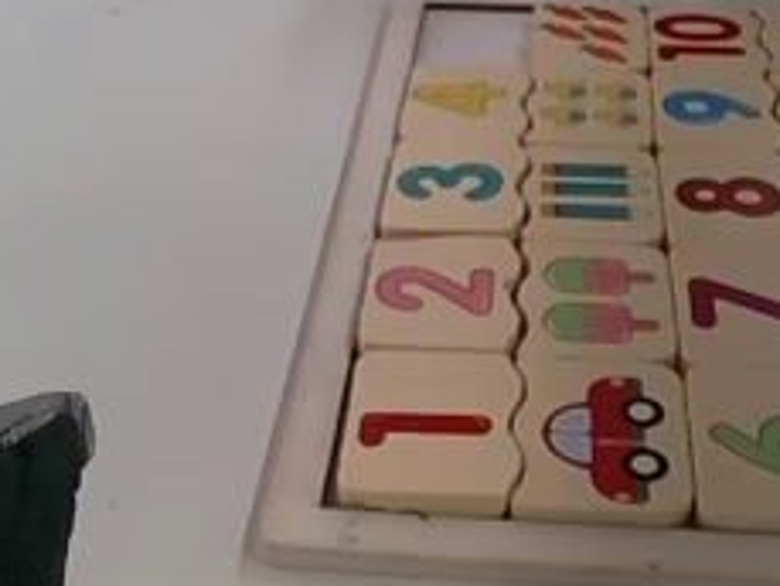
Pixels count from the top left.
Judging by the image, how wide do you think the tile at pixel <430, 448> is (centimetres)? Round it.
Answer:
about 3 cm
